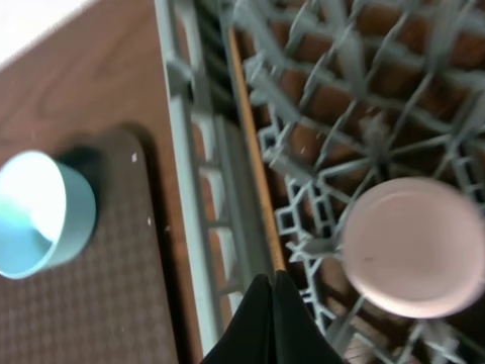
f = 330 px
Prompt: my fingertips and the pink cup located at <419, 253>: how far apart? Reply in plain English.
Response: The gap from the gripper tips to the pink cup located at <419, 253> is around 2.9 inches.

